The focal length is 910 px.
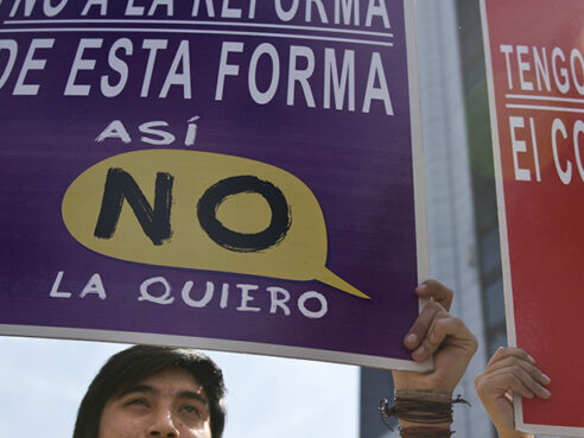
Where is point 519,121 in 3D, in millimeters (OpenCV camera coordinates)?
(657, -280, 2604)

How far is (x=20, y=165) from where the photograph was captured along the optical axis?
7.17 feet

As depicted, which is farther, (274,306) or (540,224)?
(540,224)

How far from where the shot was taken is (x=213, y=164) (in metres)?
2.17

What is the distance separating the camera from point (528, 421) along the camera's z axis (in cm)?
202

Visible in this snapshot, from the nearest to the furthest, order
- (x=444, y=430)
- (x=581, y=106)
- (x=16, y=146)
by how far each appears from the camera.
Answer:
(x=444, y=430)
(x=16, y=146)
(x=581, y=106)

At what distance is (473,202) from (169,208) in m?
31.8

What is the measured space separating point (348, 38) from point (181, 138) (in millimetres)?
578

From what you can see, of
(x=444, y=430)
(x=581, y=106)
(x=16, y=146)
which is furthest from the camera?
(x=581, y=106)

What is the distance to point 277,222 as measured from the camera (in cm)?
206

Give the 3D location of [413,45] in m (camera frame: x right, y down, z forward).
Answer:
(0.33, -0.46, 2.46)

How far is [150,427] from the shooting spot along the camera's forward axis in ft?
7.12

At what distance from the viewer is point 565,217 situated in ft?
7.92

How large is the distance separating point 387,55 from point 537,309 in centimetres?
78

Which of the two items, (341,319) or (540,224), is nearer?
(341,319)

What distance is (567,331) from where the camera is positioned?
2.20 meters

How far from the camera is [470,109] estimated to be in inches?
1400

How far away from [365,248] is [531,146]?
0.78 metres

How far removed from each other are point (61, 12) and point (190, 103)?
0.56m

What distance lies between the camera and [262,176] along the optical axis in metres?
2.16

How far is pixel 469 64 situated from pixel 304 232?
36.2m

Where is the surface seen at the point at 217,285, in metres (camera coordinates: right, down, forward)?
(-0.16, 0.14, 1.93)
